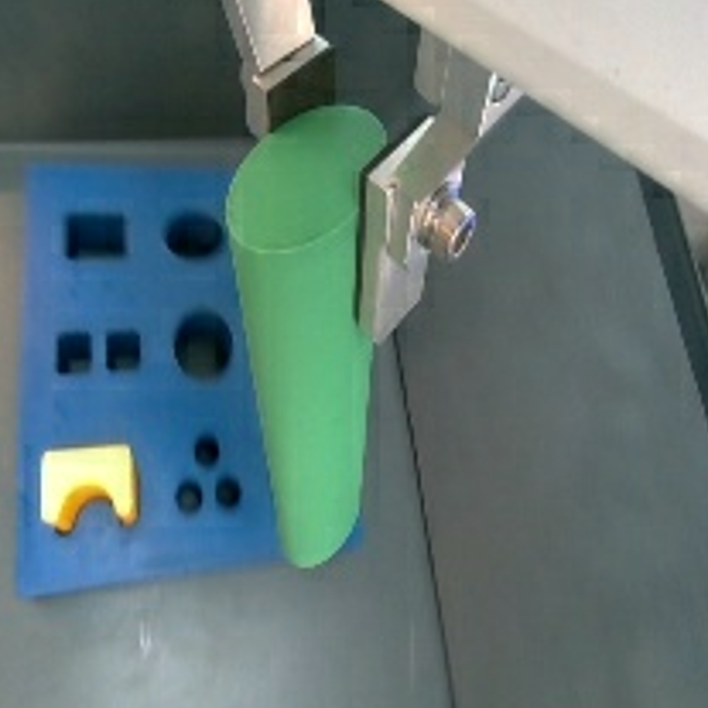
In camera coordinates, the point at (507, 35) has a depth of 0.074 m.
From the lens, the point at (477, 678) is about 0.419 m away.
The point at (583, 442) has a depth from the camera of 0.400 m.
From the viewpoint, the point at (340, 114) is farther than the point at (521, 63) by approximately 0.062 m.
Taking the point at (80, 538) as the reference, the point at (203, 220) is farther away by 0.083 m.
